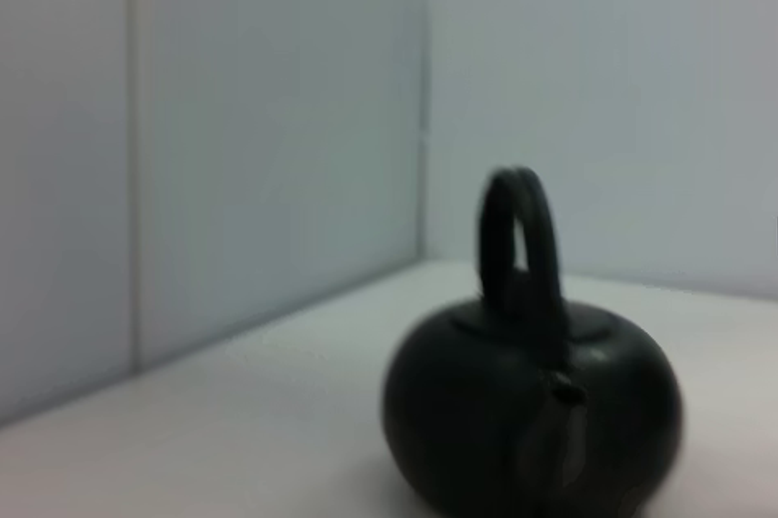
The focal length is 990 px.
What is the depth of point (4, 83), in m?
0.54
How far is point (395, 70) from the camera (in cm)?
86.8
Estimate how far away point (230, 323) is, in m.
0.71
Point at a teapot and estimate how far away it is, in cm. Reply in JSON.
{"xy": [532, 414], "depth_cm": 39.0}
